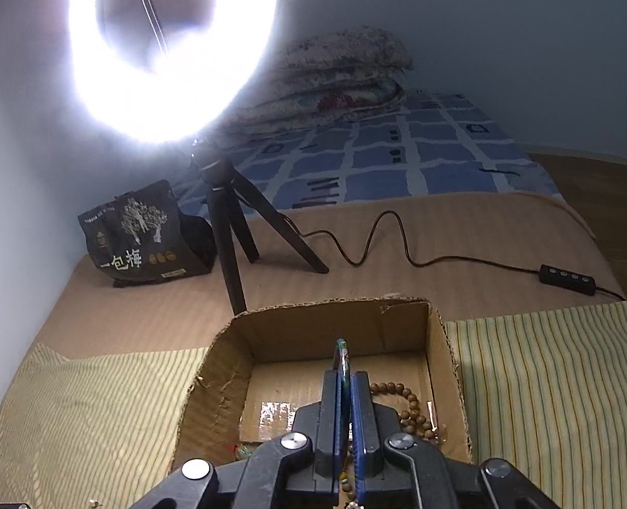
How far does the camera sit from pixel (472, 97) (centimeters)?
120.6
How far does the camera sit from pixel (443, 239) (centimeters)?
36.4
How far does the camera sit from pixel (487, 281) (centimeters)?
29.1
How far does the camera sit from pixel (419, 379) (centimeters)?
22.1
